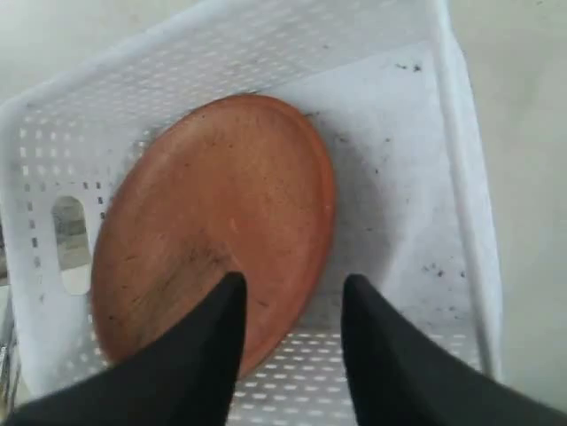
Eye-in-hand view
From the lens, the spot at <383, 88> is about 20 cm away.
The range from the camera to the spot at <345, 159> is 21 cm.
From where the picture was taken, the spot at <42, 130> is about 23 cm away.
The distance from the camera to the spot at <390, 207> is 20 cm.
